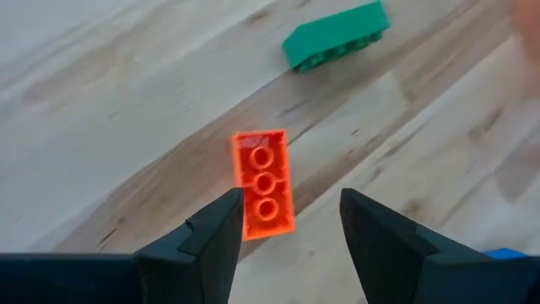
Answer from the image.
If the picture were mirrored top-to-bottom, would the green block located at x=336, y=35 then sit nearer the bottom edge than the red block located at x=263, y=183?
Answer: Yes
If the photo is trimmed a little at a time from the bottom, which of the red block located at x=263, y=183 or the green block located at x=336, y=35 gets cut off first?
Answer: The red block
